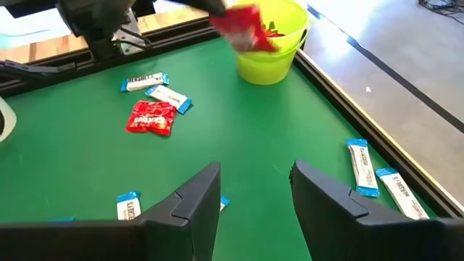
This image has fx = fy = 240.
**Question:** Tell me how far the end effector's fingertips are from the red packet at (154, 114). Tell me briefly.
**Answer:** The distance from the fingertips to the red packet at (154, 114) is 35.1 cm.

**Question:** Relative to the hand, does the lime green bucket at (263, 66) fall on the left or right? Tell me briefly.
**Answer:** Relative to the gripper, the lime green bucket at (263, 66) is on the right.

**Question:** Suppose you drive the end effector forward by 60 cm. Would you still come up short of the lime green bucket at (263, 66)?
**Answer:** no

